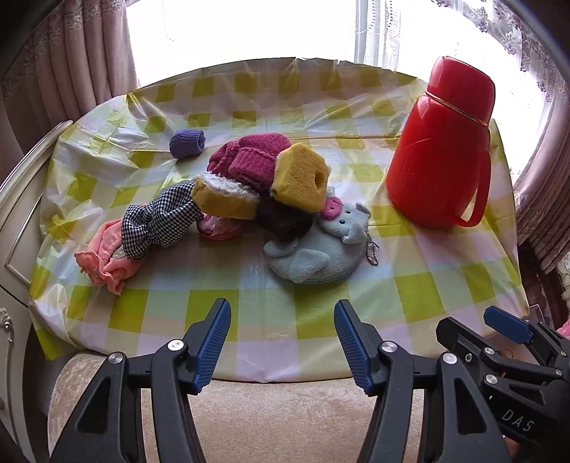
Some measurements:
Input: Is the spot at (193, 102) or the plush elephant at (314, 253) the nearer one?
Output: Looks like the plush elephant at (314, 253).
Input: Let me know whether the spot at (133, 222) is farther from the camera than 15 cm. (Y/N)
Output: Y
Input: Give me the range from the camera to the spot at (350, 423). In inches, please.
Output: Estimated at 4.1 in.
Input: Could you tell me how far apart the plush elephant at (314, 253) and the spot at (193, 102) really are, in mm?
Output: I'd say 499 mm.
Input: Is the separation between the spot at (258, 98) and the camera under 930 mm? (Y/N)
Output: Y
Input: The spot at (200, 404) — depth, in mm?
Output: The depth is 122 mm.
